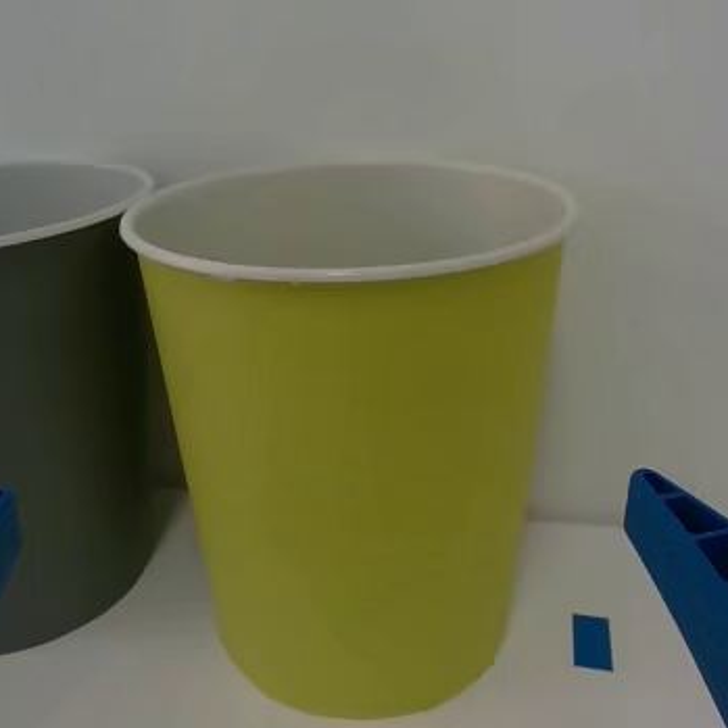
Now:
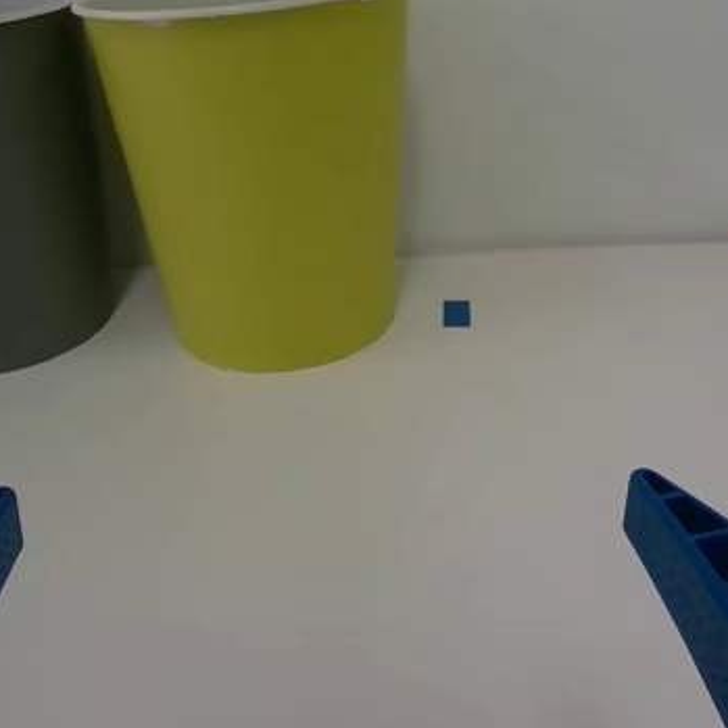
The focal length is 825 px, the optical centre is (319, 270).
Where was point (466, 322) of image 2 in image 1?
[603, 661]
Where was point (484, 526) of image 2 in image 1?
out of view
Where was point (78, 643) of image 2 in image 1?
out of view
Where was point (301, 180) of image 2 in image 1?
[400, 489]
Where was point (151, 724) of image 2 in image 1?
out of view
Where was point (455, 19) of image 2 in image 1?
[612, 246]
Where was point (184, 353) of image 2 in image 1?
[225, 655]
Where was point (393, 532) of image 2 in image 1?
out of view
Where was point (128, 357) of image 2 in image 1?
[153, 650]
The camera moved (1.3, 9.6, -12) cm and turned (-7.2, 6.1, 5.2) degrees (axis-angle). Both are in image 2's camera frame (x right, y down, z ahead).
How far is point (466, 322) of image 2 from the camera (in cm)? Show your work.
Match in image 1: (603, 661)
Lens distortion: small
With the camera's turn undone = (603, 661) rotated by (7.2, -6.1, -5.2) degrees = (524, 510)
Shift in y = 510 - 322 = 188 px
Pixels from centre = 510 - 270 = 240 px
Depth = (focal length * move down - pixels from centre * move ahead) / shift = (825 * 9.6 - 240 * (-12)) / 188 = (7920 - (-2880)) / 188 = 10800 / 188 = 57.4 cm
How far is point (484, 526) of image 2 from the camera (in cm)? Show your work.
Match in image 1: out of view, so can't triangulate
Estimated depth ≈ 38.9 cm
